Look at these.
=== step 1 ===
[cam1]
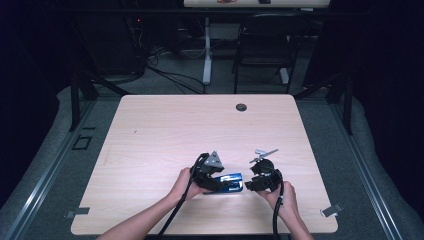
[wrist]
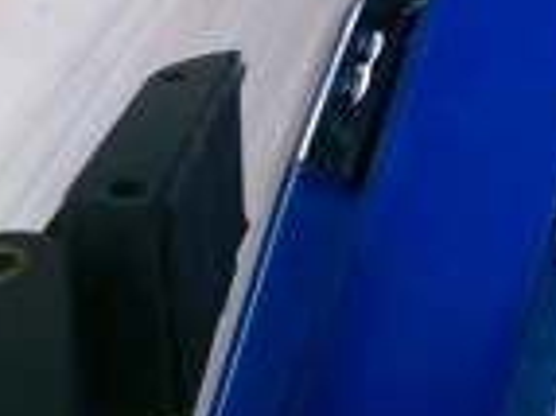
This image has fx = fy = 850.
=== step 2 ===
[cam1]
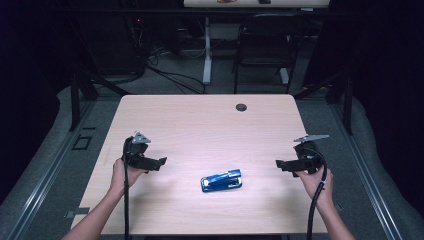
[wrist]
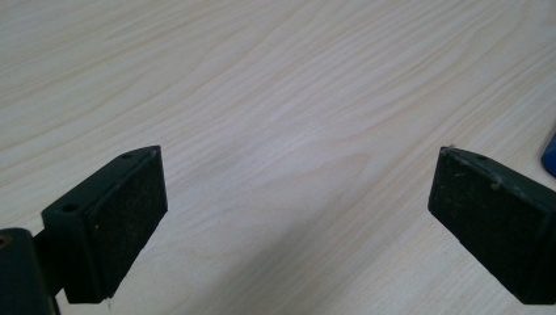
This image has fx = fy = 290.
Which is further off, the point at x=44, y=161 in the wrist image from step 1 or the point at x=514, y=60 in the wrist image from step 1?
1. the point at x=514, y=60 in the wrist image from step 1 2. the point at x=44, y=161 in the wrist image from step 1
2
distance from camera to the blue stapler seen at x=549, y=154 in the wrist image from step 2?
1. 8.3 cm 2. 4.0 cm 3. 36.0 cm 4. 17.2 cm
4
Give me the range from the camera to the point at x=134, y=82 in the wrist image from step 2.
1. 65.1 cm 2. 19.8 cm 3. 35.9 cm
2
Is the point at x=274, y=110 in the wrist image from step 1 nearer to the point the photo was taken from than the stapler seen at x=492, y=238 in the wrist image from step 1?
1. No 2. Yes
1
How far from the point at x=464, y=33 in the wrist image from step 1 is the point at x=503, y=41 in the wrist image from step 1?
0.5 cm
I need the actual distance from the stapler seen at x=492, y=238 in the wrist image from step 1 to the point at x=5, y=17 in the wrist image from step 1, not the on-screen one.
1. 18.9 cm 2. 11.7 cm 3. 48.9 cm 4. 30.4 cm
2
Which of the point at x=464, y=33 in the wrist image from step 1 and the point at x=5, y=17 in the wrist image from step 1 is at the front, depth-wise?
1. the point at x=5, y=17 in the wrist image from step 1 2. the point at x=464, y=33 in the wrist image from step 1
2
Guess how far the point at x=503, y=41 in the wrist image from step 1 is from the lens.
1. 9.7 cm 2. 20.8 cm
1
